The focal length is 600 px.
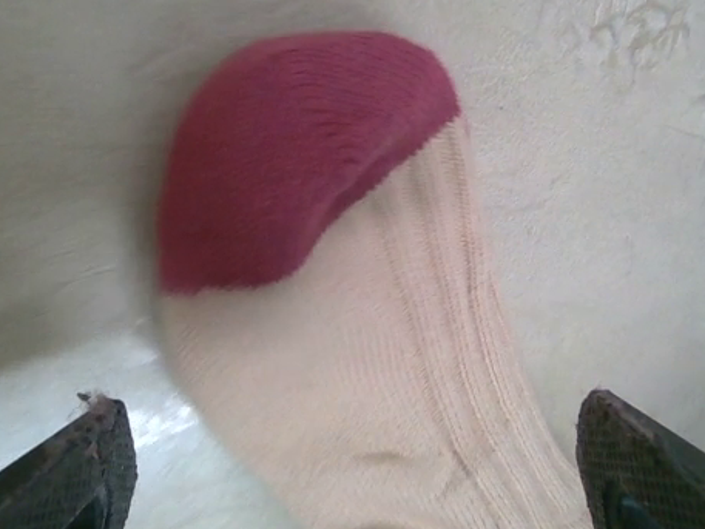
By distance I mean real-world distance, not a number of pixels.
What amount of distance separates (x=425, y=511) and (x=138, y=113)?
0.131 metres

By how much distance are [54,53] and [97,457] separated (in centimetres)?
6.5

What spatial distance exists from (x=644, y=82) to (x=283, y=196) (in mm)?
139

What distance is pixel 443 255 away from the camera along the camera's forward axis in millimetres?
152

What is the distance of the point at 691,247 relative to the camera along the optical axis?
0.774ft

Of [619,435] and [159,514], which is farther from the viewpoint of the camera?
[159,514]

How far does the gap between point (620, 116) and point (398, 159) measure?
9.6 centimetres

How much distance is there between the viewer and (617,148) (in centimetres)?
19.3

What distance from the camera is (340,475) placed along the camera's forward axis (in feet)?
0.495

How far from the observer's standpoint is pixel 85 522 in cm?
8.6

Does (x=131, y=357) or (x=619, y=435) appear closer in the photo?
(x=619, y=435)

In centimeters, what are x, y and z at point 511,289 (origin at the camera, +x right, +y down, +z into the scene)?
(4.7, 0.7, 18.0)

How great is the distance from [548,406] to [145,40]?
169mm

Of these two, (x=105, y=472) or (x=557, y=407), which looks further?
(x=557, y=407)

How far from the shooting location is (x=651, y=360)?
0.784 ft

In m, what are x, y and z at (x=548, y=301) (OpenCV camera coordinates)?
(0.062, 0.011, 0.192)

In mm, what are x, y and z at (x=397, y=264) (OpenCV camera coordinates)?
(11, 0, 144)

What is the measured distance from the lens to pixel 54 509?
0.075 m

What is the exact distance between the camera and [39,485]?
7.1 centimetres

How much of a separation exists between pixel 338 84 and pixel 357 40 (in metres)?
0.013

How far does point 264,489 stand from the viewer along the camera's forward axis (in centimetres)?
14.8

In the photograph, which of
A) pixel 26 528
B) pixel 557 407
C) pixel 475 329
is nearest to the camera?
pixel 26 528

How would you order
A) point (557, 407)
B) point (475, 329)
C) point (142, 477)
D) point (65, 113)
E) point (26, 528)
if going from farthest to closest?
1. point (557, 407)
2. point (475, 329)
3. point (142, 477)
4. point (65, 113)
5. point (26, 528)
